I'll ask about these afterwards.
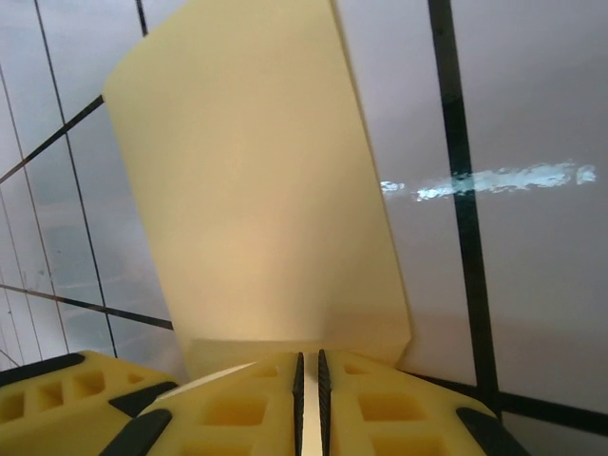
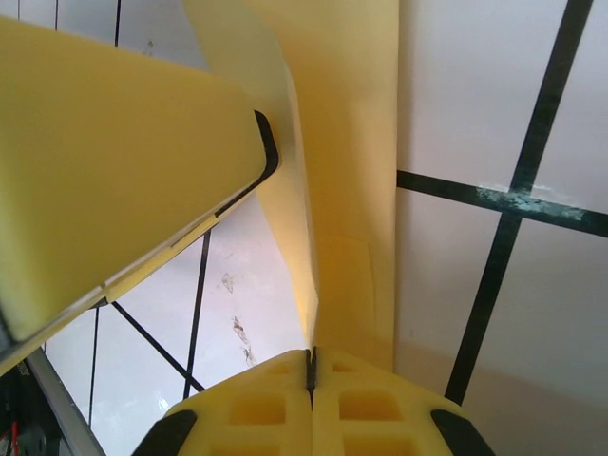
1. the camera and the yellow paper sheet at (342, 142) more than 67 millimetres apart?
yes
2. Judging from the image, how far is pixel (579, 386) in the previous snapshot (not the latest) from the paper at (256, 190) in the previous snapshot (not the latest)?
approx. 82 millimetres
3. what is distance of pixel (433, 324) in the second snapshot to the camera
approx. 87 millimetres
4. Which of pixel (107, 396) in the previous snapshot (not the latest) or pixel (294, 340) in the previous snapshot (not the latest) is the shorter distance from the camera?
pixel (294, 340) in the previous snapshot (not the latest)
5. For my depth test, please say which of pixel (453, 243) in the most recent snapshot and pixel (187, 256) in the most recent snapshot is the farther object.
pixel (187, 256) in the most recent snapshot
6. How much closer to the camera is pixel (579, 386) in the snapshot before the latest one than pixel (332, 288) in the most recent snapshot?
40 millimetres
